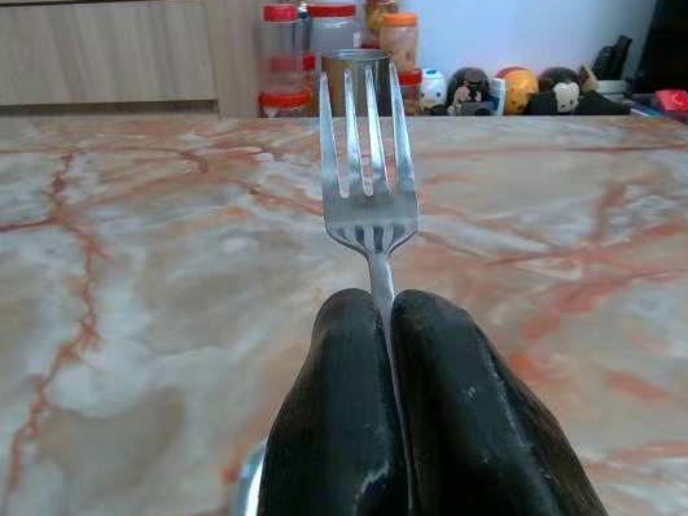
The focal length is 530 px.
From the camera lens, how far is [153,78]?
0.85 metres

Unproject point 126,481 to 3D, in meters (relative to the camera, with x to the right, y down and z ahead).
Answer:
(-0.092, 0.094, 0.216)

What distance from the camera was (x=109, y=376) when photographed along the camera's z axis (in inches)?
10.77

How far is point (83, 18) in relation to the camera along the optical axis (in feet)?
2.68

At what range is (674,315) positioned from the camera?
31.3 cm

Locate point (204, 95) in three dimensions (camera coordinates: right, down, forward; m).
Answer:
(-0.232, -0.268, 0.863)

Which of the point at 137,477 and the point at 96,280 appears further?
the point at 96,280

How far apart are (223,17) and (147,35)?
12.7cm

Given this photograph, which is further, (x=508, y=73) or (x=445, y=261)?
(x=508, y=73)

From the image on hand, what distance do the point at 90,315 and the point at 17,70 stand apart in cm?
74.8

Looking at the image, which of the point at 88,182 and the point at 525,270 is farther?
the point at 88,182

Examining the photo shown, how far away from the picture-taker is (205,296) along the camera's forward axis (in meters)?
0.34

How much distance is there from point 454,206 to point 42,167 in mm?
453

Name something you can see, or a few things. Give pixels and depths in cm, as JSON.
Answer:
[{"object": "silver fork", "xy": [371, 213], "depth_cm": 13.2}]

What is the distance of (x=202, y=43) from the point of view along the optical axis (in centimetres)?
82.4

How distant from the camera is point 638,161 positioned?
21.85 inches

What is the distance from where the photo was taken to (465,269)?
0.36 m

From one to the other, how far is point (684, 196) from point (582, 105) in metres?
0.72
